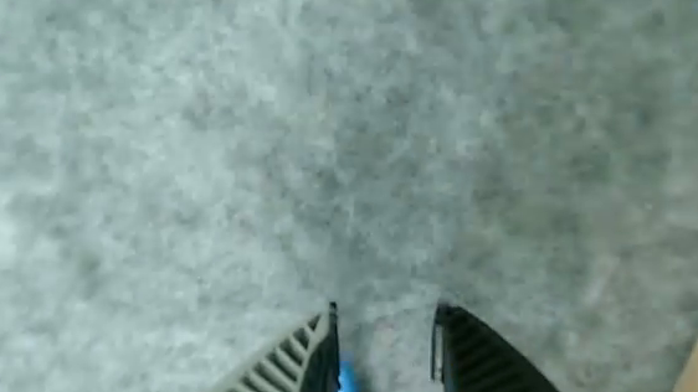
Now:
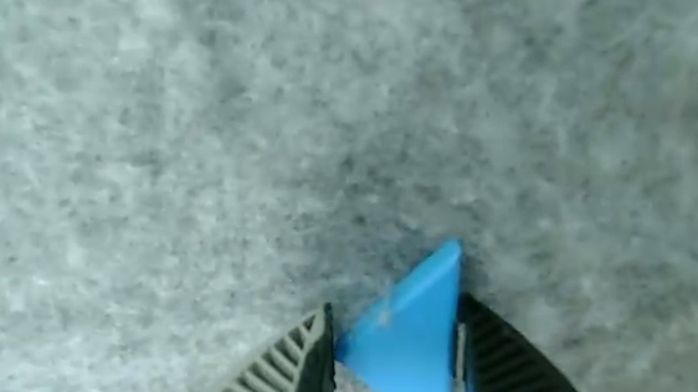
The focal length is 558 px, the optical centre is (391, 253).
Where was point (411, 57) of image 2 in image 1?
[231, 206]
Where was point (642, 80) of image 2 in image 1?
[434, 182]
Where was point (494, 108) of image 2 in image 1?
[315, 230]
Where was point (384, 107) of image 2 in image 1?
[223, 248]
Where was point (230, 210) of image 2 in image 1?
[126, 350]
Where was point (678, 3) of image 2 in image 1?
[442, 116]
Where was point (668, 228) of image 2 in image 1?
[504, 292]
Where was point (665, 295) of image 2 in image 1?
[522, 347]
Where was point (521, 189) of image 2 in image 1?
[361, 287]
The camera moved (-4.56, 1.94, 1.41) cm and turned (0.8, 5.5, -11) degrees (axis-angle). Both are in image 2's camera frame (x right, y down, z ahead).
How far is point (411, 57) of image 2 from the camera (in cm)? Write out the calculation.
Match in image 1: (231, 206)
Lens distortion: small
With the camera's turn undone = (231, 206) rotated by (-0.8, -5.5, 11) degrees = (184, 177)
Shift in x = 184 - 411 = -227 px
Pixels from centre = 184 - 391 = -207 px
Depth = (focal length × move right - pixels from centre × move ahead) / shift = (558 × (-4.56) - (-207) × 1.41) / (-227) = (-2544.48 - (-291.87)) / (-227) = -2252.61 / (-227) = 9.9 cm
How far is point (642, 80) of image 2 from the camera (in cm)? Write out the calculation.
Match in image 1: (434, 182)
Lens distortion: small
With the camera's turn undone = (434, 182) rotated by (-0.8, -5.5, 11) degrees = (393, 194)
Shift in x = 393 - 642 = -249 px
Pixels from centre = 393 - 391 = 2 px
Depth = (focal length × move right - pixels from centre × move ahead) / shift = (558 × (-4.56) - 2 × 1.41) / (-249) = (-2544.48 - 2.82) / (-249) = -2547.3 / (-249) = 10.2 cm
